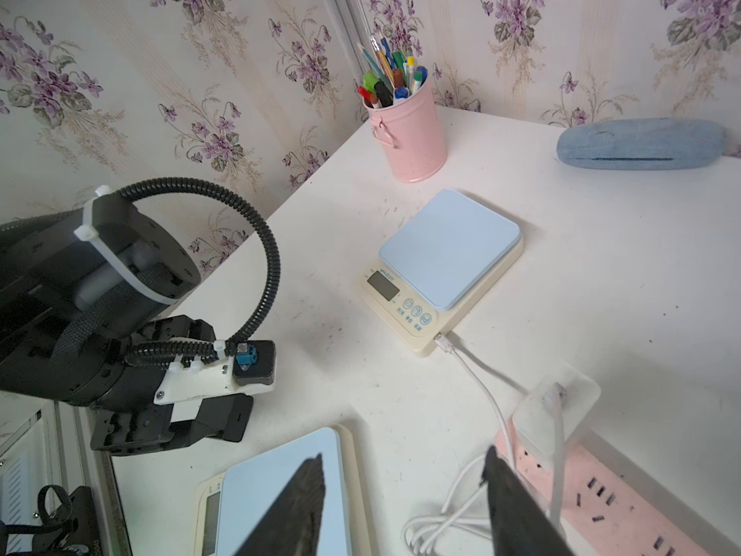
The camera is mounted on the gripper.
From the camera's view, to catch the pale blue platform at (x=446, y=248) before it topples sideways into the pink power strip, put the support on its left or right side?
right

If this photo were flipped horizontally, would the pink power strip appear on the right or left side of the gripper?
left

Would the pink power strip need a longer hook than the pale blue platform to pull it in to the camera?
no

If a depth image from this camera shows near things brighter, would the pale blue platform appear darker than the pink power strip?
yes

